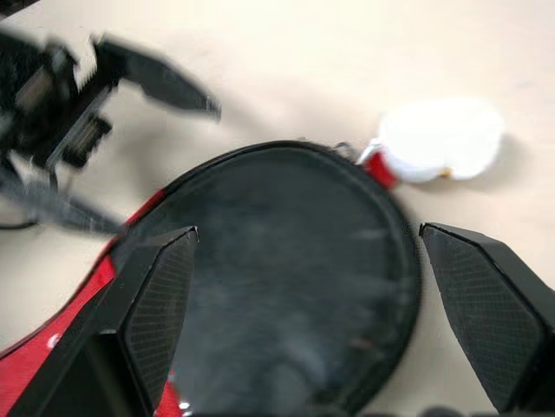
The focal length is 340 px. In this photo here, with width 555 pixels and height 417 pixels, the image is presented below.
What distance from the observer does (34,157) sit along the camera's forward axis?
0.161 metres

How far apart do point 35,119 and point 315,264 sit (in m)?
0.153

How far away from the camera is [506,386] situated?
66 mm

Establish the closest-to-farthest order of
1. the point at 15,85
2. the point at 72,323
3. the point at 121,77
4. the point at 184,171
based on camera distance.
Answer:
the point at 72,323, the point at 15,85, the point at 121,77, the point at 184,171

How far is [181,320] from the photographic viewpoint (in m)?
0.087

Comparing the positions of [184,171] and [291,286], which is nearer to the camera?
[291,286]

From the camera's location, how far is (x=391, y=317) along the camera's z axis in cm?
15.7

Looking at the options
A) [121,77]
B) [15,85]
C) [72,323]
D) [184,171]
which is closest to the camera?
[72,323]

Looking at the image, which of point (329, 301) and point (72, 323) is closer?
point (72, 323)

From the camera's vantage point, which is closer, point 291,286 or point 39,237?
point 291,286

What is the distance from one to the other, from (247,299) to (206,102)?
0.348ft

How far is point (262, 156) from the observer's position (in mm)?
229

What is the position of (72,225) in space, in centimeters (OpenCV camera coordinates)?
(-9.4, 0.8, 15.9)

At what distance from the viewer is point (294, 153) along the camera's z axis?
0.221m

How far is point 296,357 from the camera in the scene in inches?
6.32

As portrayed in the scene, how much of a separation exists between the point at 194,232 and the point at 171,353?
0.119ft

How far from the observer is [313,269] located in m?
0.179

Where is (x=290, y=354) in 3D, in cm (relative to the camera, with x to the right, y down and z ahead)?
(0.8, 7.0, 16.2)

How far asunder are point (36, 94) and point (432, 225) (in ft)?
0.571

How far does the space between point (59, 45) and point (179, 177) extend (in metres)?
0.104

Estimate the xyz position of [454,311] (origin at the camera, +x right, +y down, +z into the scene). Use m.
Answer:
(0.046, 0.026, 0.085)

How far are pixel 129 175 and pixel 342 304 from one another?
0.189m

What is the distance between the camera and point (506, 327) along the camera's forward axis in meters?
0.067
